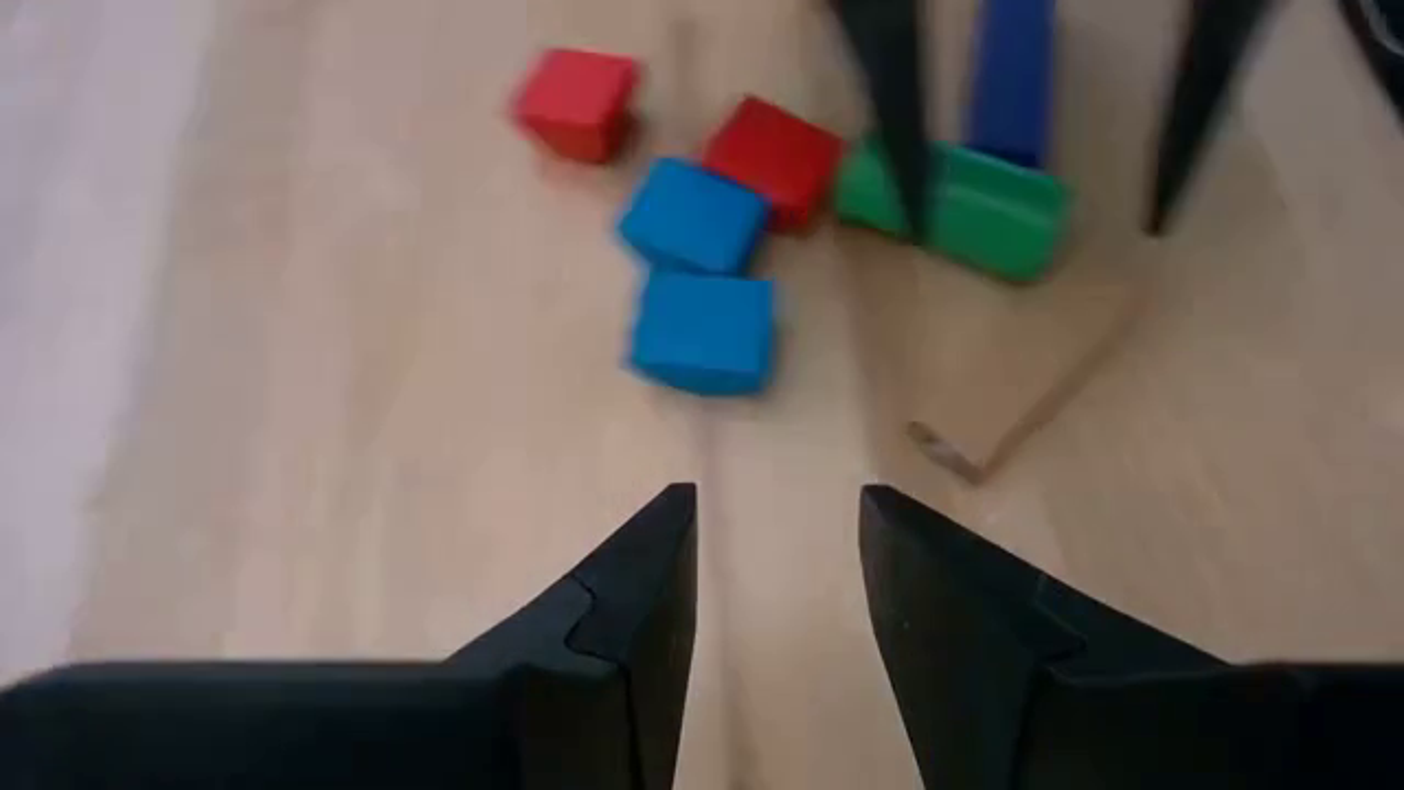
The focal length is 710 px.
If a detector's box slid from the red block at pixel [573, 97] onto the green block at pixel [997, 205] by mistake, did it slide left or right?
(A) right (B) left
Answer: (A)
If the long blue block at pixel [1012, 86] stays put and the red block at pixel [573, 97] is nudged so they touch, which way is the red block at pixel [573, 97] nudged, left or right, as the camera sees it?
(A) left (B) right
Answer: (B)
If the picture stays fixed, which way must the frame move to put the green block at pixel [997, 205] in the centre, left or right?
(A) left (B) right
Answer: (B)
